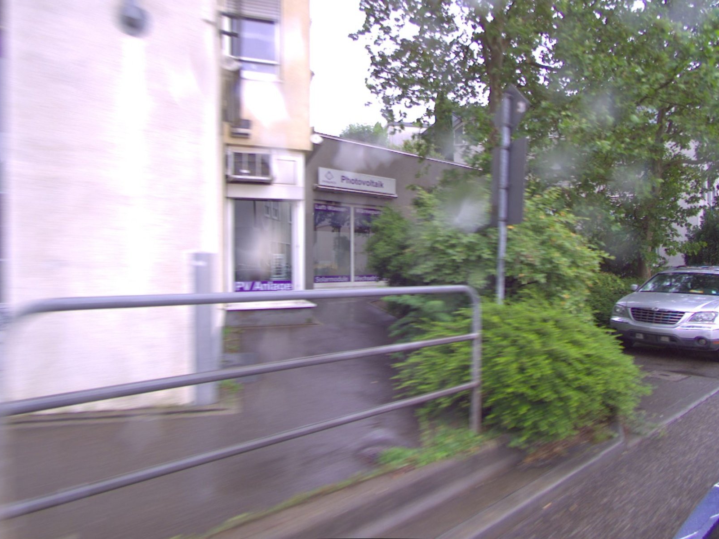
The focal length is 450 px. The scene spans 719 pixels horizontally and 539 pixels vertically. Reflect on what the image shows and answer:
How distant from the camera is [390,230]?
7953mm

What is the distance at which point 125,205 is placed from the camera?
368 centimetres

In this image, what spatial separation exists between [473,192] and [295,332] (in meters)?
3.59

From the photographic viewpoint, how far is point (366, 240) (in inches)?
317

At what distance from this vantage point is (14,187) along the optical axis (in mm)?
3444

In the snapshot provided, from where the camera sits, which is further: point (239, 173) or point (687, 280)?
point (687, 280)

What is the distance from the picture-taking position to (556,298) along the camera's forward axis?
4928 mm

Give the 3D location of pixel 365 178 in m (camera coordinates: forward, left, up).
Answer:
(14.08, -0.18, 2.77)

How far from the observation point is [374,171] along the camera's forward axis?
48.0 ft

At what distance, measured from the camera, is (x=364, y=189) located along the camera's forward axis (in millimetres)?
14102

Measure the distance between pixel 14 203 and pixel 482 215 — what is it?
4327 millimetres

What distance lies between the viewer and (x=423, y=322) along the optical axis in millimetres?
5178

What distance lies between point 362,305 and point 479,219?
5830 millimetres

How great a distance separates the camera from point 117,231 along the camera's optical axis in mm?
3665

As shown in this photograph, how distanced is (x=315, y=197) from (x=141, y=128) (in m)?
9.67

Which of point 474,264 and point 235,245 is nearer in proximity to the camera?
point 474,264

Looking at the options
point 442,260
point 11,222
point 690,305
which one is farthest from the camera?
point 690,305

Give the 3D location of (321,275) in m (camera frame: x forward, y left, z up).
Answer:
(13.68, 1.14, -0.17)

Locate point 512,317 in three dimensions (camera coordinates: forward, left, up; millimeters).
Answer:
(4063, -1408, -420)

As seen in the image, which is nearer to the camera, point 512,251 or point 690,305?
point 512,251

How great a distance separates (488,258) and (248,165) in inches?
172

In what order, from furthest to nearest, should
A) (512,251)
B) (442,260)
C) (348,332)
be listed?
(348,332)
(442,260)
(512,251)

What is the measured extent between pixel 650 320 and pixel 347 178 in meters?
8.77
